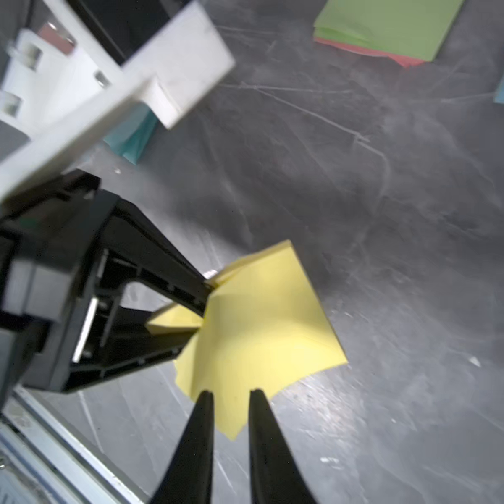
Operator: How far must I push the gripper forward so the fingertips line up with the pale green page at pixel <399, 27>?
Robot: Around 0.148 m forward.
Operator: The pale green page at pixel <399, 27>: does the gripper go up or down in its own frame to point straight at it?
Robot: You'd move up.
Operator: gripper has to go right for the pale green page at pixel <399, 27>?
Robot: yep
